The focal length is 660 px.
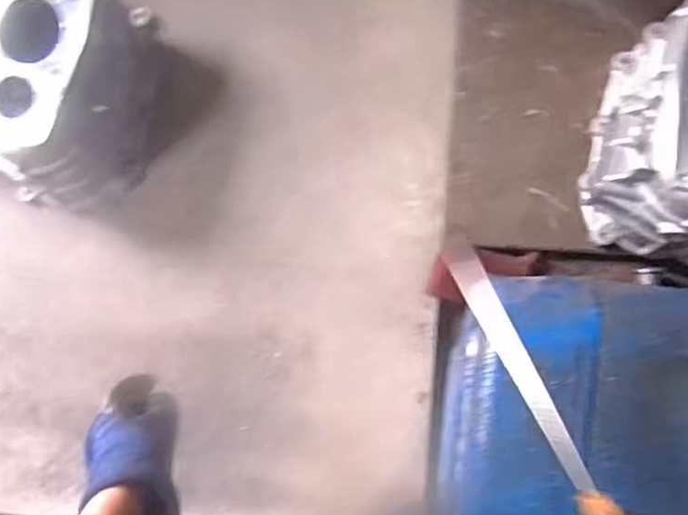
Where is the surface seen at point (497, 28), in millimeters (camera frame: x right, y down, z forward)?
(185, -271, 883)

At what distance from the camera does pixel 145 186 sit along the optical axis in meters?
0.846

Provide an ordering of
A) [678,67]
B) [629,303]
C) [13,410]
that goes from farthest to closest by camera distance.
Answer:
[13,410]
[678,67]
[629,303]

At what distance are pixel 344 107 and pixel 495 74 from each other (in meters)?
0.188

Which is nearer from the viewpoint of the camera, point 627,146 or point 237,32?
point 627,146

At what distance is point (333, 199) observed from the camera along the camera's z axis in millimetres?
857

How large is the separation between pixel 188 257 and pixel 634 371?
0.527 meters

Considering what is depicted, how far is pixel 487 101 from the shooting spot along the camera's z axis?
0.863 metres

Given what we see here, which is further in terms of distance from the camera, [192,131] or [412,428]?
[192,131]

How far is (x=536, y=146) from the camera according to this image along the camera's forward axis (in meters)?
0.858

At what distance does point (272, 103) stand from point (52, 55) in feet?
0.904

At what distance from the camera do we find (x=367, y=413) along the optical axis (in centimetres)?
77.8

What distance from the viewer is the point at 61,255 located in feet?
2.757

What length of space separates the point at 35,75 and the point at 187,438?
440mm

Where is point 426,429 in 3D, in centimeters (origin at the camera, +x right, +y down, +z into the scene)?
(9.7, 20.4, 75.8)

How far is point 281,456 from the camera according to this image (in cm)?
77.7

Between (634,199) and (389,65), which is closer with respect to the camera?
(634,199)

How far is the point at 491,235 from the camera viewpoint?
33.10 inches

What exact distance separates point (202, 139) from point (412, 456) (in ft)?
1.569

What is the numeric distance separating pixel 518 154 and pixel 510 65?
0.355 ft

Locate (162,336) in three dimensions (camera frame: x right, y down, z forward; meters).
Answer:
(-0.230, 0.102, 0.819)

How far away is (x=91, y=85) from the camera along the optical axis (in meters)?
0.763

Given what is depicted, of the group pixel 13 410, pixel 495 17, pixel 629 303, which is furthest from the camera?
pixel 495 17
